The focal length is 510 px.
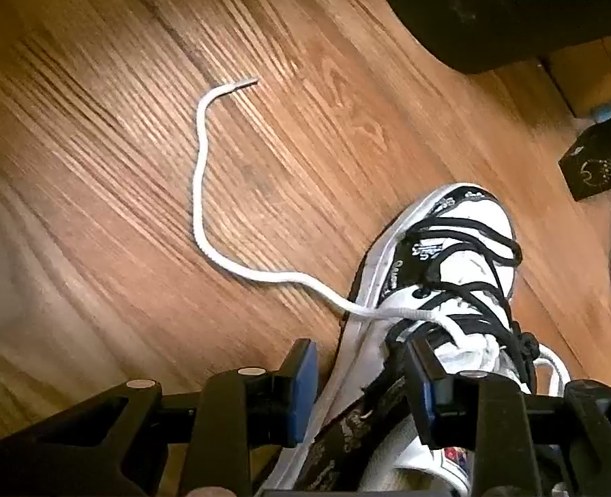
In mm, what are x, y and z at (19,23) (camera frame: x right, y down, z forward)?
(-146, -108, 207)

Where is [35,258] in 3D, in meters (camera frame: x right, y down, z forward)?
(-0.116, 0.005, 0.196)

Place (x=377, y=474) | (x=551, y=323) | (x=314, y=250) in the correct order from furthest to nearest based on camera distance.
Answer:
1. (x=551, y=323)
2. (x=314, y=250)
3. (x=377, y=474)

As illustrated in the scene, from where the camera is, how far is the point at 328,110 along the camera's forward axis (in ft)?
1.058

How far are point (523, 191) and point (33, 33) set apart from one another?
0.432 m

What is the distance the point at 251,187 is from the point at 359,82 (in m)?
0.131

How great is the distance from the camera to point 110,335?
0.686 ft

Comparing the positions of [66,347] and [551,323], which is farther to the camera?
[551,323]

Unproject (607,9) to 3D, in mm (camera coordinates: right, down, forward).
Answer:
(226, -182, 306)

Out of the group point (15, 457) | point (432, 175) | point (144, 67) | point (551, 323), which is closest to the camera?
point (15, 457)

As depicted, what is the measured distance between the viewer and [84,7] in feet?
0.759

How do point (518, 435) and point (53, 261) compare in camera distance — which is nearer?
point (518, 435)

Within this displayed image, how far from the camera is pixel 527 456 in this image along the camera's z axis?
6.7 cm

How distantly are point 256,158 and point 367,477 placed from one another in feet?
0.588

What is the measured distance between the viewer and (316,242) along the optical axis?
0.290 m

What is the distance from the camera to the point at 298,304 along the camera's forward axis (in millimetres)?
272

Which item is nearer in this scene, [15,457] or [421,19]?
[15,457]

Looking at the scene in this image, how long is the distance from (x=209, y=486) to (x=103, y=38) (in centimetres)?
24.0

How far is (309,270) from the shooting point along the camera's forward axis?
28.3cm

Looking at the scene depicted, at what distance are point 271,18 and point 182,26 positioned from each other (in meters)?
0.070

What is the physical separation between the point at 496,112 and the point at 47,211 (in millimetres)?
416

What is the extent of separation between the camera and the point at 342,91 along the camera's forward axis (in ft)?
1.104

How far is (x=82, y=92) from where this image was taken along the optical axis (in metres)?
0.224
